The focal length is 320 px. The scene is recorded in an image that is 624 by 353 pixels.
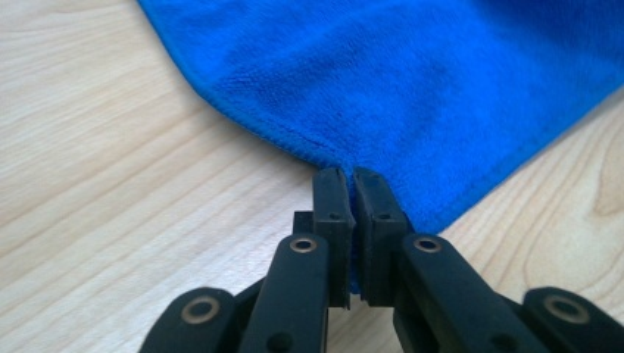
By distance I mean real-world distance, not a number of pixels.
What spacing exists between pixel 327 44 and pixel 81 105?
11.0cm

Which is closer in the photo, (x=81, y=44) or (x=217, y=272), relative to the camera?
(x=217, y=272)

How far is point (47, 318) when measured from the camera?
10.1 cm

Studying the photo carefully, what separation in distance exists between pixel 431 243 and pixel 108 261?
4.15 inches

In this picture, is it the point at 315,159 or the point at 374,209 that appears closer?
the point at 374,209

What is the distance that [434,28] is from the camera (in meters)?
0.143

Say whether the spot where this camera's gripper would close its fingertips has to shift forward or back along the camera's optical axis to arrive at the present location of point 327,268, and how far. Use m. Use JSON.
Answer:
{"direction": "back", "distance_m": 0.049}

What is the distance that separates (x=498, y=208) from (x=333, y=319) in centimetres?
7.3

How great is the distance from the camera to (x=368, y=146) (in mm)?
109

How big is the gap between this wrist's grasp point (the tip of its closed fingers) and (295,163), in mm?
20

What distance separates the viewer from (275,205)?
0.388 feet

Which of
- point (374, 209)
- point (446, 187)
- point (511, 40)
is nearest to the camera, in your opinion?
point (374, 209)

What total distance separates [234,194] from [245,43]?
6.7cm

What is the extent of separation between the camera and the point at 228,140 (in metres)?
0.131

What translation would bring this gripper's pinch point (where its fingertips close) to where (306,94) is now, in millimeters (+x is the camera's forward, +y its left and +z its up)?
(7, 12, 37)

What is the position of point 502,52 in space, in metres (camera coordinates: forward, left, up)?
(0.142, -0.086, 0.056)

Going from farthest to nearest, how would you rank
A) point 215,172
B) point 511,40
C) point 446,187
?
point 511,40 > point 215,172 > point 446,187

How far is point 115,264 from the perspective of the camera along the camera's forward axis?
0.357 feet

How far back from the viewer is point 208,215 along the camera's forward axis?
0.117m

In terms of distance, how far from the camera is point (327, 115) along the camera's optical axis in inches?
4.55

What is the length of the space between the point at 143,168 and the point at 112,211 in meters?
0.019

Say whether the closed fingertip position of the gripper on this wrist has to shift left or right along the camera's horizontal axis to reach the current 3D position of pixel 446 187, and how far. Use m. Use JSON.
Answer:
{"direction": "right", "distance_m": 0.032}

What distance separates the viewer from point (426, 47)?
13.6 centimetres

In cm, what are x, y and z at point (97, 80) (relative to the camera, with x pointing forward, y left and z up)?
(14.5, 9.8, 4.4)

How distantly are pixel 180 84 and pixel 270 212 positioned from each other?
74mm

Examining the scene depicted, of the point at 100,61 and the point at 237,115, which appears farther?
the point at 100,61

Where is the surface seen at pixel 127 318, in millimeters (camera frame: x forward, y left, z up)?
(101, 59, -46)
